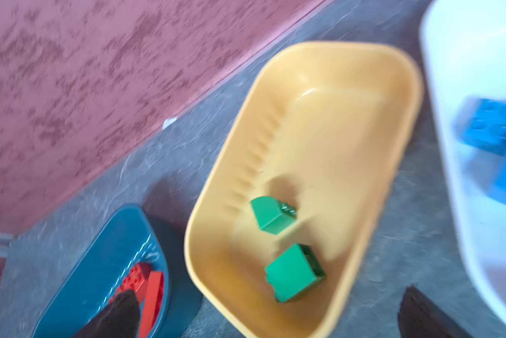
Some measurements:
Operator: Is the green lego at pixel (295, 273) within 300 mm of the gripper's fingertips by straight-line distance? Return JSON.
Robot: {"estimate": true}
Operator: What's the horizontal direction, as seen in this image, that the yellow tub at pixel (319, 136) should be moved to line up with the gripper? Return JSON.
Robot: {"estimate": "left"}
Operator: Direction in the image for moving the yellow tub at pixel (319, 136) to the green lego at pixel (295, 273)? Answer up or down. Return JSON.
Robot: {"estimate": "down"}
